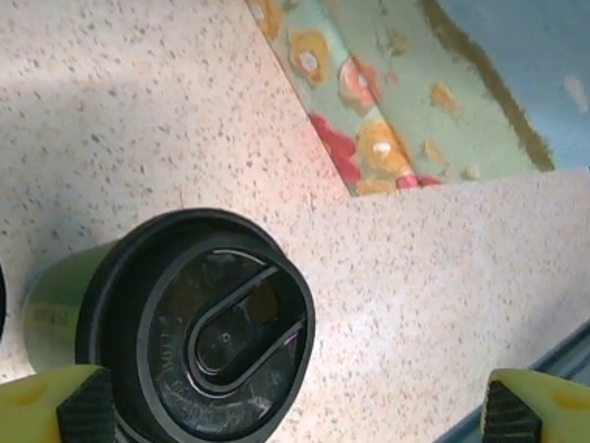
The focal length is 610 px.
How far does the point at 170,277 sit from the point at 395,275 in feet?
0.93

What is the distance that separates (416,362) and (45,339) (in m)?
0.29

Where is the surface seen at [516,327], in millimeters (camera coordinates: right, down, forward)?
(200, 95, 556)

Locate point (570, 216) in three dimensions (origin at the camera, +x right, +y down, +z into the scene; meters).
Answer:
(0.293, -0.006, 0.647)

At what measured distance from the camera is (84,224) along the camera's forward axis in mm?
294

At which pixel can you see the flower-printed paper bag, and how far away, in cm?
(357, 97), 36.0 cm

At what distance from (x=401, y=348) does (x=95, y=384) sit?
37.9 centimetres

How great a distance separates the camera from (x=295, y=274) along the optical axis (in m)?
0.22

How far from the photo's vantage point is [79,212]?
293 millimetres

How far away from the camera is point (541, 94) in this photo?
0.28 meters

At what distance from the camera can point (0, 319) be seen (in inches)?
8.23

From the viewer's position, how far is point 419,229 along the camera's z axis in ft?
1.54

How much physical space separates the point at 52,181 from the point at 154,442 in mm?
147

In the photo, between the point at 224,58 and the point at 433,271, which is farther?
the point at 433,271

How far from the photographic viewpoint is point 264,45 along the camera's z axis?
37.8 cm

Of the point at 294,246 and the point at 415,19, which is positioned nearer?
the point at 415,19

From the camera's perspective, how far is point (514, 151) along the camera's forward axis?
0.32 metres

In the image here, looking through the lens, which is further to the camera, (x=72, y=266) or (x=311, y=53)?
(x=311, y=53)
